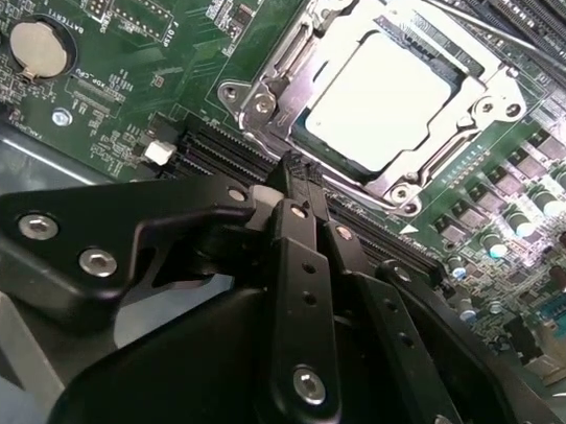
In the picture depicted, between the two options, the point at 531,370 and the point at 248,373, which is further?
the point at 531,370

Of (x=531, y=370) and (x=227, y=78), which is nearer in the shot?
(x=227, y=78)

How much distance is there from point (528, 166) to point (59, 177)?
0.190 m

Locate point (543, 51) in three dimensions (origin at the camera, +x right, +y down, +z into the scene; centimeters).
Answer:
(9.2, -5.6, 14.7)

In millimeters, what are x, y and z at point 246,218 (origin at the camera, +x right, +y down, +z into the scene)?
(-10, 2, 110)

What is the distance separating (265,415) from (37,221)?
5.1 centimetres

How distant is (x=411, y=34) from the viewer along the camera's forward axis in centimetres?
14.2

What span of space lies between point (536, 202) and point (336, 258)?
119mm

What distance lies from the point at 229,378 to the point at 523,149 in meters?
0.157

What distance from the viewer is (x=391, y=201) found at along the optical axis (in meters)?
0.179

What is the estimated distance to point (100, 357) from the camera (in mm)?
66

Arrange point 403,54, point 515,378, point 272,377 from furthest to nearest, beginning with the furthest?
point 403,54, point 515,378, point 272,377

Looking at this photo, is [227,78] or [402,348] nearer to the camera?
[402,348]

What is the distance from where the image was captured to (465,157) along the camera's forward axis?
0.173 m

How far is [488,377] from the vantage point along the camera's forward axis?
90 millimetres

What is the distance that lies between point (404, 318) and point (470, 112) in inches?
3.92

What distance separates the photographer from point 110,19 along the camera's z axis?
0.142m

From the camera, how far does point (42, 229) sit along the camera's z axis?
7.0 centimetres

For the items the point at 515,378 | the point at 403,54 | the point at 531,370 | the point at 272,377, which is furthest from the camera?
the point at 531,370

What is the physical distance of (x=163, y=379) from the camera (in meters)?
0.061

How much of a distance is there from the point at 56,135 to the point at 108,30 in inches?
2.01

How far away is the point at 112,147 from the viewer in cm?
17.1

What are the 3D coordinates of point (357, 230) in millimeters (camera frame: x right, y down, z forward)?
(34, 8, 193)
